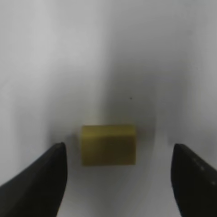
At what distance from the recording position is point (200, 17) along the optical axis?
0.111m

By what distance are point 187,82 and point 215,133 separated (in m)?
0.038

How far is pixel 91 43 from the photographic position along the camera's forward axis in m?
0.115

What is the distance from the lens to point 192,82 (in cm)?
12.4

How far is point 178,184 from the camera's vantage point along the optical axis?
4.28 inches

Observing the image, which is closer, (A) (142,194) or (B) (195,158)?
(B) (195,158)

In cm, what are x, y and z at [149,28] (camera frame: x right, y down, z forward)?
(2.1, -4.1, 11.3)

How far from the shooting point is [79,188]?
15.1 cm

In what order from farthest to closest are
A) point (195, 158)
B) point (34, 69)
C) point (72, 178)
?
point (72, 178) → point (34, 69) → point (195, 158)

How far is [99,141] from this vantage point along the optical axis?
0.125 m

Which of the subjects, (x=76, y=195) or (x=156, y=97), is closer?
(x=156, y=97)

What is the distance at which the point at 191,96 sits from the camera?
0.127m

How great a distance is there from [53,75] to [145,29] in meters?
0.055

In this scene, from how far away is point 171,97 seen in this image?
0.127m

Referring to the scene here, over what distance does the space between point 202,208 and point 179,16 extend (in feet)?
0.287

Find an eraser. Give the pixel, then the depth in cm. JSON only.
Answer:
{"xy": [108, 145], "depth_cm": 12.6}

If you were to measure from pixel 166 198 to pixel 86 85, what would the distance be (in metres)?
0.095

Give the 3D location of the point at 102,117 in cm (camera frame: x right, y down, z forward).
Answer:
(-0.3, 0.5, 13.1)
